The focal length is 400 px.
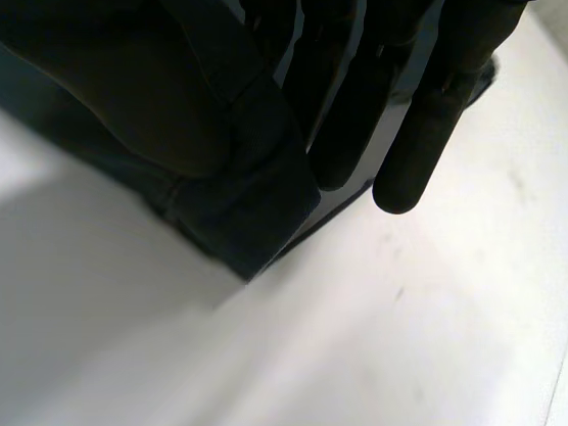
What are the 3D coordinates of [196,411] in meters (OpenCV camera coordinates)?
(-0.035, 0.078, 0.160)

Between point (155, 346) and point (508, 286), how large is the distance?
0.262 meters

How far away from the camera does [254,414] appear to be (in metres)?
0.172

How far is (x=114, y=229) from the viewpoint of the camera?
0.553ft

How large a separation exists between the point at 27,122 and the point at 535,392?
34.1 cm

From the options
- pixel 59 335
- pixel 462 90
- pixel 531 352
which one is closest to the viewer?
pixel 462 90

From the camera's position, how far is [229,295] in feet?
0.609

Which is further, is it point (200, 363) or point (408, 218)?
point (408, 218)

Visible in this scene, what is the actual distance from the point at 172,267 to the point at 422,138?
11.6 centimetres

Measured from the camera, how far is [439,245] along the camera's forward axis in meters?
0.280

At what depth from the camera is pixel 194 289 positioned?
0.178 metres

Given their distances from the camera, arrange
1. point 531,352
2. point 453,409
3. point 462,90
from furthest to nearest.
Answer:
point 531,352 → point 453,409 → point 462,90

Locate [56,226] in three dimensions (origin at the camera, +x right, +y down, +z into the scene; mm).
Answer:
(-90, 5, 157)

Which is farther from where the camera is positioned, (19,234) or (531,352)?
(531,352)

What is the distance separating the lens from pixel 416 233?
0.271 m

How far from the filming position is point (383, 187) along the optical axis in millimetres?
125

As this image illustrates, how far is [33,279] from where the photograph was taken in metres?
0.146

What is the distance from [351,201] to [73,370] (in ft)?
0.557

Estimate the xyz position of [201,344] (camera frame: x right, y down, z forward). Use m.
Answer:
(-0.035, 0.056, 0.171)

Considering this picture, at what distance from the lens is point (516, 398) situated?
26.6 centimetres

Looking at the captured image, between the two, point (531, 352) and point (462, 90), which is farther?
point (531, 352)

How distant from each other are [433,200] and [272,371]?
7.04 inches

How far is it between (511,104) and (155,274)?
0.420 metres
